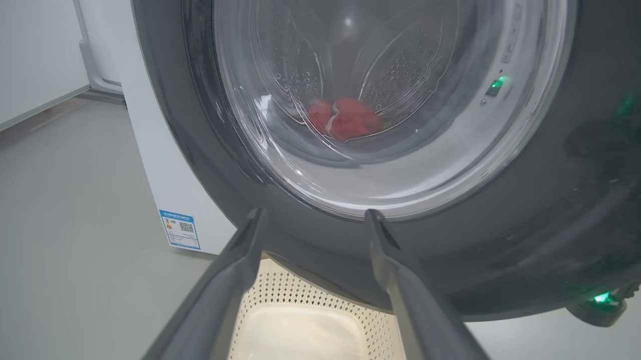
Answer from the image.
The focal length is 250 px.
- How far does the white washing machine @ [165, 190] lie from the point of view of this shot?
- 40.3 centimeters
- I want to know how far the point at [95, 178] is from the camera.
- 62.3 centimeters
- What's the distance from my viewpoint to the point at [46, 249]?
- 45.8 centimeters
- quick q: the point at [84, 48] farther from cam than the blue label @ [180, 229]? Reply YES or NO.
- YES
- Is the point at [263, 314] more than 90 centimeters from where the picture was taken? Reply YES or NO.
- NO
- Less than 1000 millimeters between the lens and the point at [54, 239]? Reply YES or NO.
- YES
